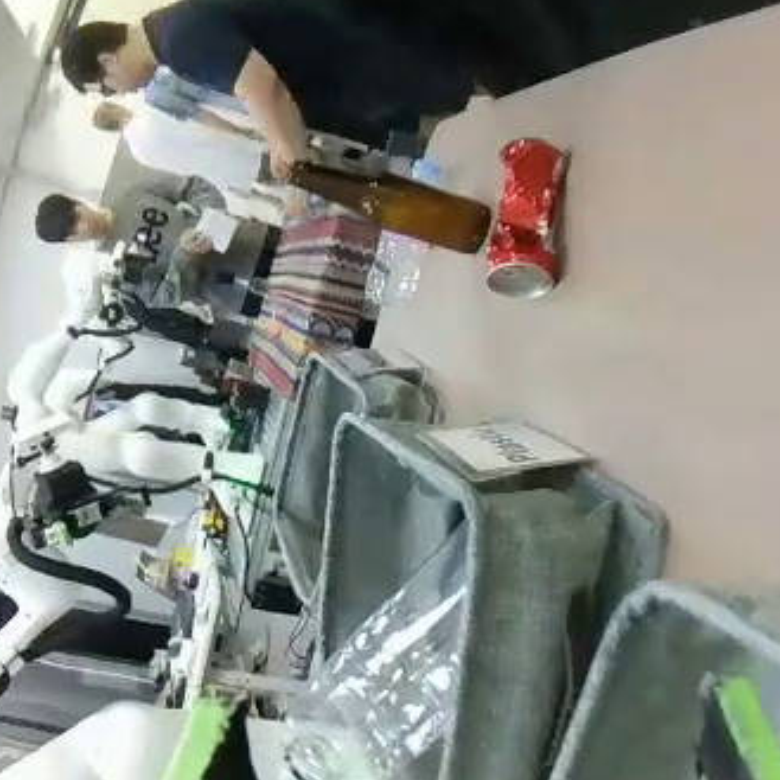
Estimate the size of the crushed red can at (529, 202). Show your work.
Actual size ≈ 12.4 cm
Edges: (521, 297), (535, 142)
Apparent size = √((535 − 521)² + (297 − 142)²) = 156 px
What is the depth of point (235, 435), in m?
2.973
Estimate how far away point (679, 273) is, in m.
0.486
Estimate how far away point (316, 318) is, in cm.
238.0
